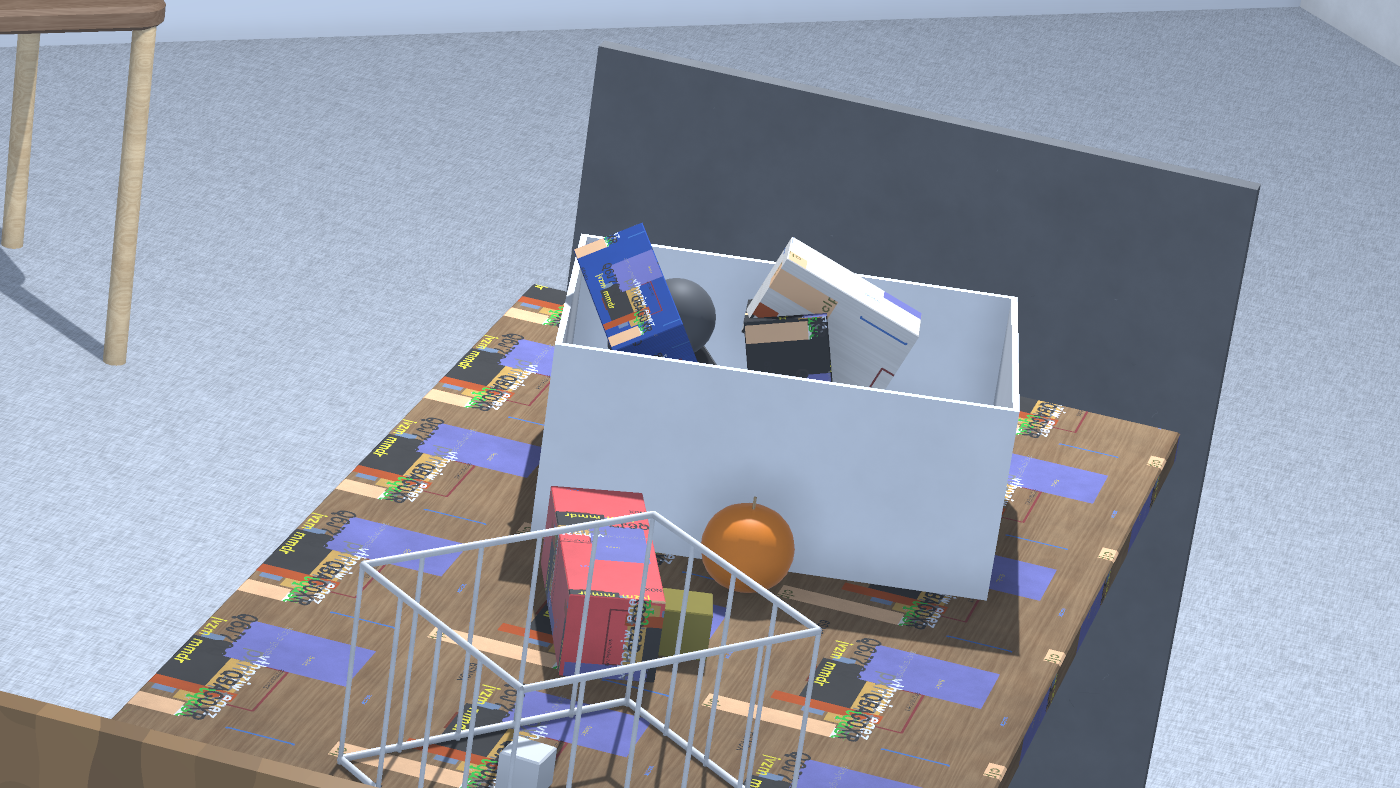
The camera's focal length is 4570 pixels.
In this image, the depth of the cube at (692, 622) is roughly 3.58 m.
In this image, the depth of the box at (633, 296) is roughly 3.75 m.
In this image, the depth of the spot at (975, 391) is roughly 3.97 m.
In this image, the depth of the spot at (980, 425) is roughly 3.71 m.
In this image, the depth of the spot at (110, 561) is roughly 5.04 m.
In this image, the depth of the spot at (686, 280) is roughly 3.86 m.
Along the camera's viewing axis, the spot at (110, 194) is 6.07 m out.
